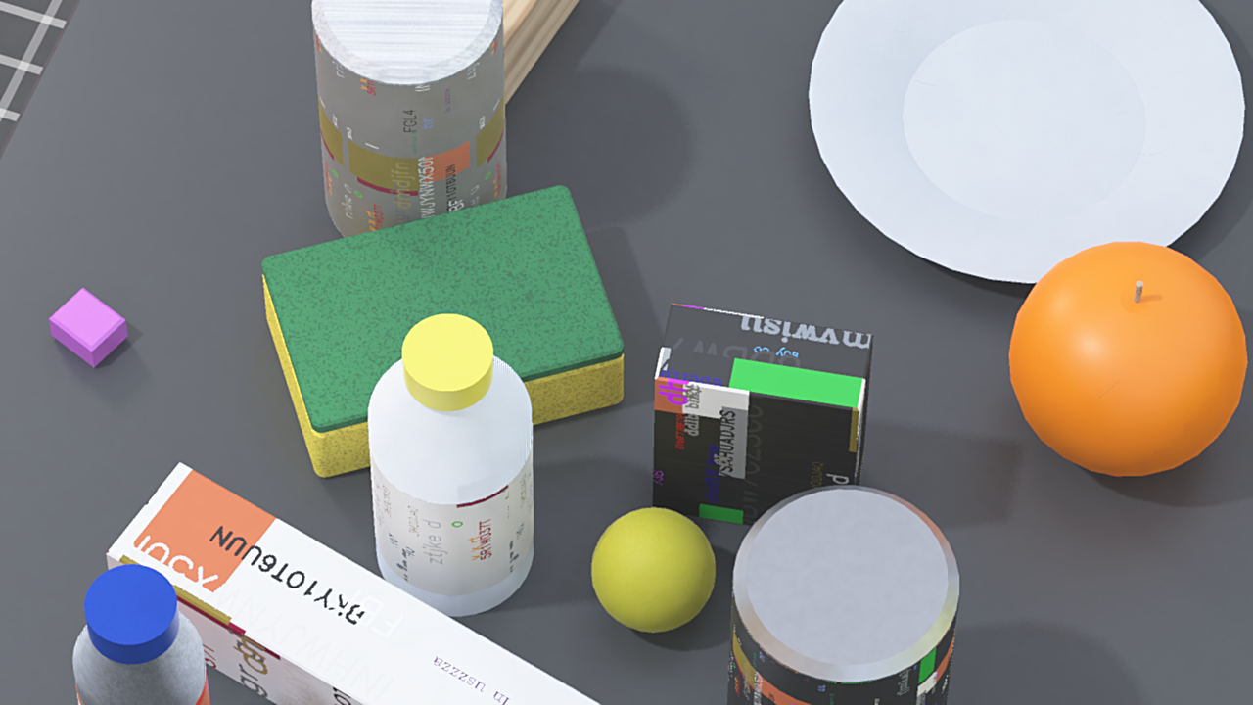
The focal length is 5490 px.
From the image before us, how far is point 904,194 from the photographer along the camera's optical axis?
78.19 inches

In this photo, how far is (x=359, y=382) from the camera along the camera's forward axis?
1911mm

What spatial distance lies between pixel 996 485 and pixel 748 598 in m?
0.179

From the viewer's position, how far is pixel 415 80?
188.0cm

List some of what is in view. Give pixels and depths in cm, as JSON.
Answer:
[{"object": "plate", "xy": [1026, 124], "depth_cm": 201.1}]

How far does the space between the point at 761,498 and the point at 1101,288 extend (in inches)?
5.47

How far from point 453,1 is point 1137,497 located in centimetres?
29.8

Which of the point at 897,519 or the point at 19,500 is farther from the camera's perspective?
the point at 19,500

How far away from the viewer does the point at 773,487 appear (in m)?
1.899

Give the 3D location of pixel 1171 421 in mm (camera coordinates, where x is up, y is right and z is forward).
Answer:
(-24, 187, 1884)

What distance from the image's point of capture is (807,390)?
1851 mm

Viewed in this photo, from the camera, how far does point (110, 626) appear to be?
1.768m

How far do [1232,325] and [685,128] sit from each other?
0.232 metres

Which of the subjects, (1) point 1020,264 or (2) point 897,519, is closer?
(2) point 897,519

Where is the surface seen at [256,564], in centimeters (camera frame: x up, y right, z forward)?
(-7.2, -12.6, 186.9)

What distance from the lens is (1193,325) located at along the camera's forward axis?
1885mm

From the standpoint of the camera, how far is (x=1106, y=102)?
6.616 feet
